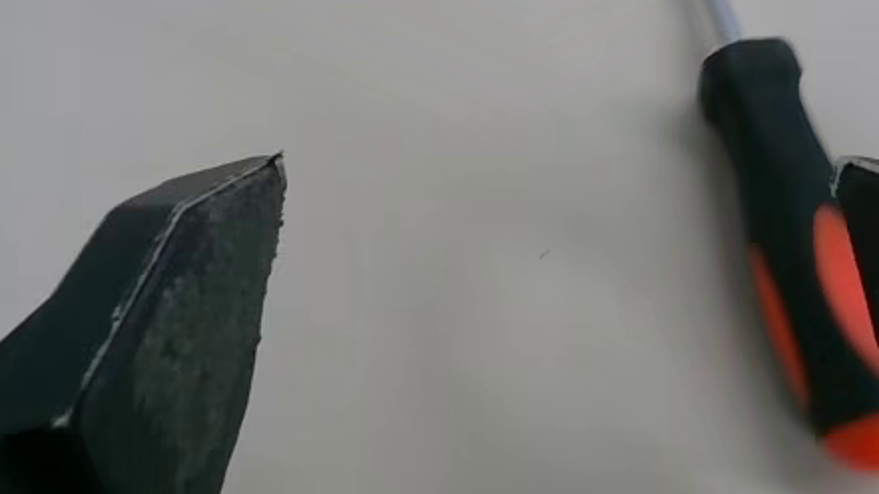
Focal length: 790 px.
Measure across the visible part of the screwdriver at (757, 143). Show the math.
True size: about 1.9 cm
Endpoints: (727, 153), (811, 128)
Size in pixels = sqrt((811 - 727)^2 + (153 - 128)^2) = 88 px
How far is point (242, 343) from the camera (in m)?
0.08
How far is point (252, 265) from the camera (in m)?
0.09
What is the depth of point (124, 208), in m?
0.07
